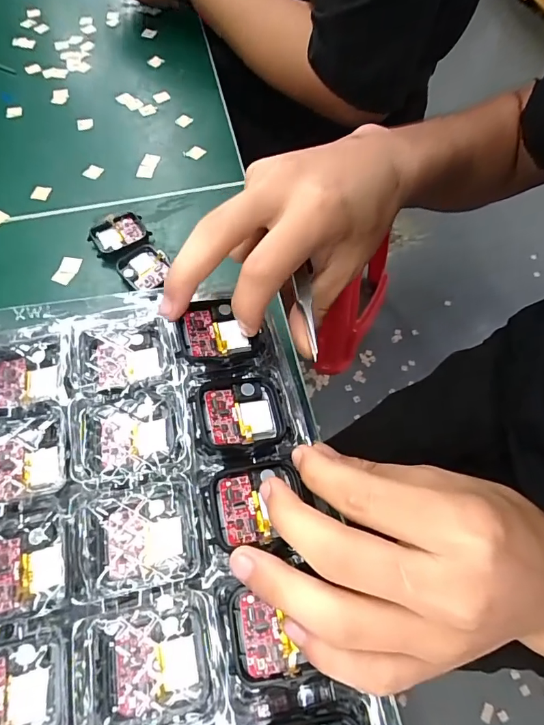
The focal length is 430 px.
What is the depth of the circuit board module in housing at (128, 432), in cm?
22.0
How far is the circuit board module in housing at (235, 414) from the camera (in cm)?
21.9
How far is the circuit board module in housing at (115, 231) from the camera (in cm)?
37.2
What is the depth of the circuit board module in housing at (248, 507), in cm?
20.0
